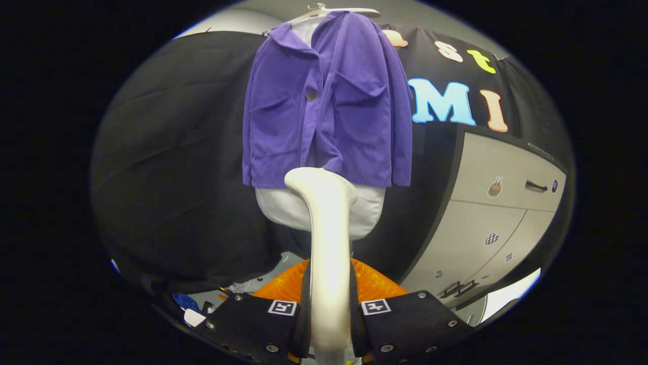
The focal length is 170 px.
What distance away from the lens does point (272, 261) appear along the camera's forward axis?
123.7 centimetres

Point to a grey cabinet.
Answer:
[496,213]

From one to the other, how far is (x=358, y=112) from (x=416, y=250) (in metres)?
0.428

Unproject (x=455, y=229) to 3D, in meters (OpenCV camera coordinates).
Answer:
(0.290, 0.106, 0.290)

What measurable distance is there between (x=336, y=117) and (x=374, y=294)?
0.293 metres

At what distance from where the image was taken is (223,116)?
0.671m

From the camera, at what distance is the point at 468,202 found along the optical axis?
24.5cm

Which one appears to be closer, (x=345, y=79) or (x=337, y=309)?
(x=337, y=309)

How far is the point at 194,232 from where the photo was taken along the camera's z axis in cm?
69.6

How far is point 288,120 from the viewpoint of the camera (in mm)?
310

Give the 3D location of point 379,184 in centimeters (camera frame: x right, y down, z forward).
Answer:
(9.3, -0.9, 29.5)

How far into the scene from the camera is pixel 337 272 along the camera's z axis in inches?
3.98

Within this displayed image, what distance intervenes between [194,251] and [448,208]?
124.6cm

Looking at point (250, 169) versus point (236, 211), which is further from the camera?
point (236, 211)

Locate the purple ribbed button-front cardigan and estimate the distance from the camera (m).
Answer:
[324,106], 0.258 m

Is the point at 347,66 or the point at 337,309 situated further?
the point at 347,66

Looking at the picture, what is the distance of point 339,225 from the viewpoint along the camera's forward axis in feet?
0.431

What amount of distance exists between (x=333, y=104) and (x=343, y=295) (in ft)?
1.003

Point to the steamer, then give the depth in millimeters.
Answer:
(328, 243), 119 millimeters

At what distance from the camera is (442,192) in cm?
28.2
